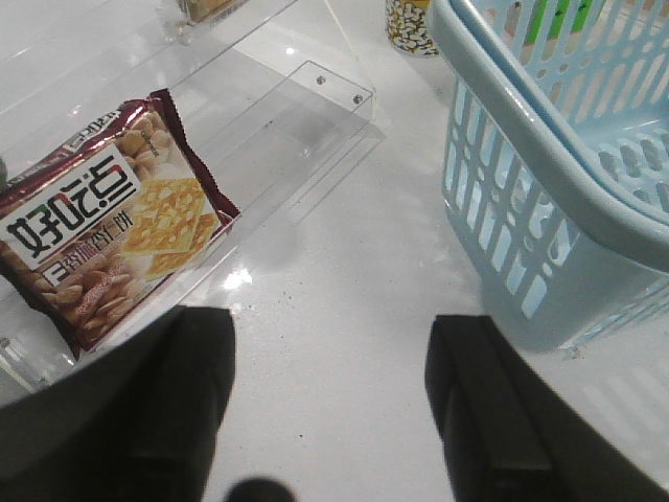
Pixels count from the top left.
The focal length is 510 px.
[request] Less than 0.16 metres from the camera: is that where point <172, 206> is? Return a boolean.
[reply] false
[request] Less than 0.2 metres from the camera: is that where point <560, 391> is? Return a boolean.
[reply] false
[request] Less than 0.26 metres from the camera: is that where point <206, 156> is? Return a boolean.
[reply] false
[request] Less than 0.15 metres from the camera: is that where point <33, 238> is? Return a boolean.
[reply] false
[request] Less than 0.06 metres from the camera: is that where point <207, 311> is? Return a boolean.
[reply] false
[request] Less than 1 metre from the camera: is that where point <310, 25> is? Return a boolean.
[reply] true
